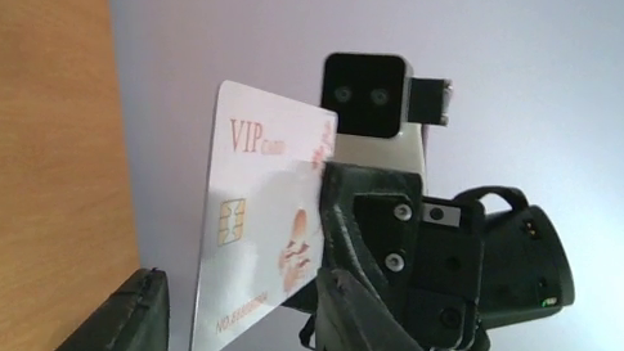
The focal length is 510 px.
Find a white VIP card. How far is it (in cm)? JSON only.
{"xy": [261, 244], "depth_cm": 11.4}
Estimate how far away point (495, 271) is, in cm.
26.7
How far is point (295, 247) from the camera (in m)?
0.137
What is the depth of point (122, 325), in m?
0.072
